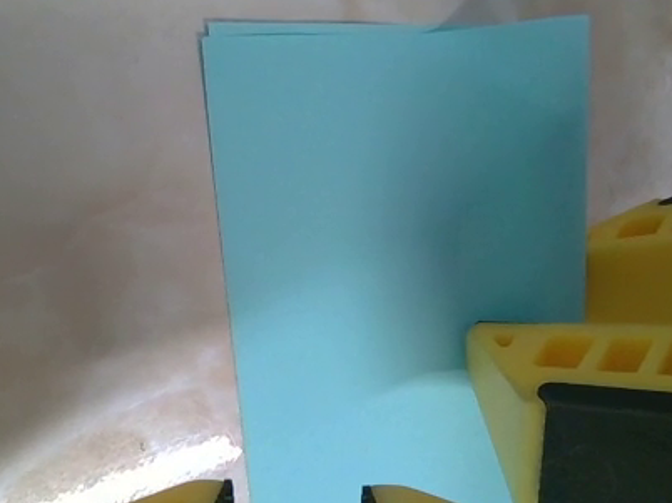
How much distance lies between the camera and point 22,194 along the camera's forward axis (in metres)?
0.095

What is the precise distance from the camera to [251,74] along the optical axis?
11.8 cm

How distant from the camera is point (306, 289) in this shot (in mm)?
132

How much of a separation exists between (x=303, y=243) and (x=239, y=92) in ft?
0.103

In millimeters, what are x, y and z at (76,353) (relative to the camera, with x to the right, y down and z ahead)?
(-42, 17, 104)

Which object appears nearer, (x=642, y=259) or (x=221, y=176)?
(x=221, y=176)

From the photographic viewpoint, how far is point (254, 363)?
4.99 inches

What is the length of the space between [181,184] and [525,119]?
0.285ft

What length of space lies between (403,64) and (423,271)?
45 millimetres

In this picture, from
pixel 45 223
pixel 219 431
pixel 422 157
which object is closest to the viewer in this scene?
pixel 45 223

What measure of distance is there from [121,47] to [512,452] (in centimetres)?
10.2

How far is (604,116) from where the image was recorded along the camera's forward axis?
19.4 centimetres

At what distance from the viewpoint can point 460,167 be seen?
152mm

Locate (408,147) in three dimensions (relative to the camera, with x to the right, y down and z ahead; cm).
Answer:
(1.5, -2.2, 14.3)

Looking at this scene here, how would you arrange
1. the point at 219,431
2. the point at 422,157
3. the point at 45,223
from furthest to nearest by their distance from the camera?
the point at 422,157
the point at 219,431
the point at 45,223

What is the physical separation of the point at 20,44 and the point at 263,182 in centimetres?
4.7

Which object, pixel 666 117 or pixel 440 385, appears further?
pixel 666 117

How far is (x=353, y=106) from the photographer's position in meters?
0.134

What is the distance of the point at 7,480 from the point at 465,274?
105 millimetres

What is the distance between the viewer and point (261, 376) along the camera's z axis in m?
0.128

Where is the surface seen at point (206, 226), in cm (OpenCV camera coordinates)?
(-2.3, -0.4, 11.6)

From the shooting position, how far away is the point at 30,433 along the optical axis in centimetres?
10.0

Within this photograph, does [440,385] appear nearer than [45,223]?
No
